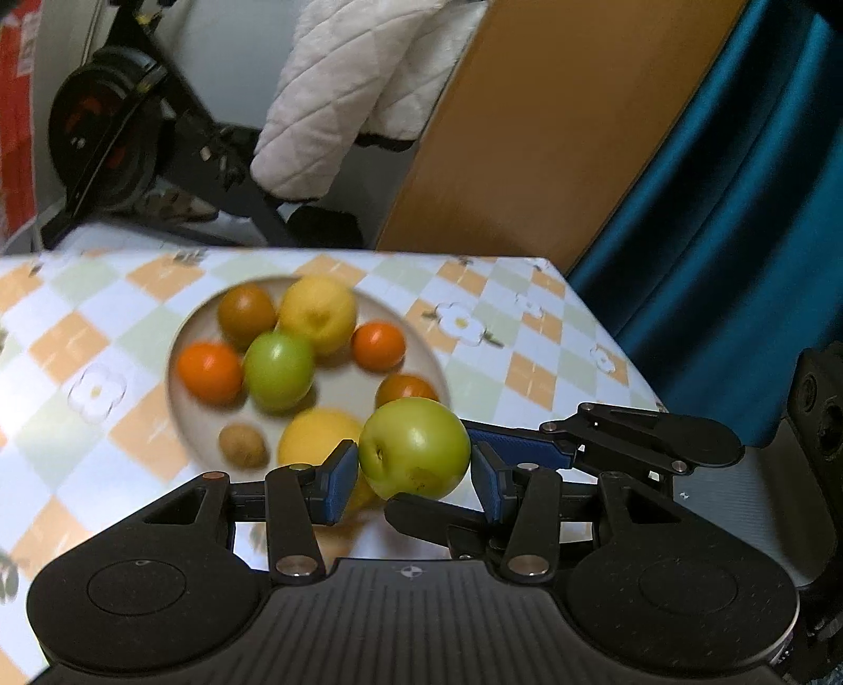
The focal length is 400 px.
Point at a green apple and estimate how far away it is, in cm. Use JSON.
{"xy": [279, 360], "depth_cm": 22.2}
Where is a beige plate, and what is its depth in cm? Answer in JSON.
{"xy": [343, 386], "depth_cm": 27.6}
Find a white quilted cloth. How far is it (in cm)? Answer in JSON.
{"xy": [367, 65], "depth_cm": 49.5}
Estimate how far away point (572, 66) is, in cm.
38.4
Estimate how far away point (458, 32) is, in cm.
51.7
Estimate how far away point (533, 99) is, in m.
0.429
